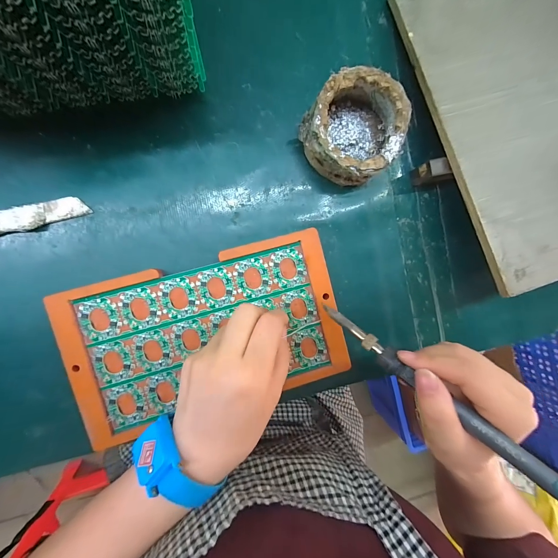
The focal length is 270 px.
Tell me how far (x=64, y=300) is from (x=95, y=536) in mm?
177

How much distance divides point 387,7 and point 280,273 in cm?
27.2

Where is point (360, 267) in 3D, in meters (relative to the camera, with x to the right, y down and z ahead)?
(0.083, -0.012, 0.271)

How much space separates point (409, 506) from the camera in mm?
228

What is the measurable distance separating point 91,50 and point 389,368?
0.979ft

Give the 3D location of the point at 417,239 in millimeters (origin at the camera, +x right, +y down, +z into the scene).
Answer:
(143, -41, 275)

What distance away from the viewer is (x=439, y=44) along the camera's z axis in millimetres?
243

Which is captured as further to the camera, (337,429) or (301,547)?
(337,429)

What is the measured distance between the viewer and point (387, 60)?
25.9 cm

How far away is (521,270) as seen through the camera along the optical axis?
0.226 meters

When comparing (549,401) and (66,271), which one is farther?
(549,401)

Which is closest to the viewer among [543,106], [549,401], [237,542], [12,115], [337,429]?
[237,542]

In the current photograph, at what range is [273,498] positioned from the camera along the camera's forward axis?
17.2 cm

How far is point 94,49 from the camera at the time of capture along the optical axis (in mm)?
172

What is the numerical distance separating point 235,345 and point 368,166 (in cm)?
18.2

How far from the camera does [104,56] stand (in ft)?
0.588

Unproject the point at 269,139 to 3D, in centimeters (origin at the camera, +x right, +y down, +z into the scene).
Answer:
(-0.9, -13.2, 25.2)

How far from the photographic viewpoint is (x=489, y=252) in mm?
230

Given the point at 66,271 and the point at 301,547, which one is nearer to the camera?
the point at 301,547

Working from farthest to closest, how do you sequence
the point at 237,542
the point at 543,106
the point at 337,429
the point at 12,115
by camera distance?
1. the point at 337,429
2. the point at 543,106
3. the point at 12,115
4. the point at 237,542

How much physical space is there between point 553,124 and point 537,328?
0.200 meters

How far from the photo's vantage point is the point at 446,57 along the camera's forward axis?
244mm

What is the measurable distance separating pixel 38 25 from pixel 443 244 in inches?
13.82
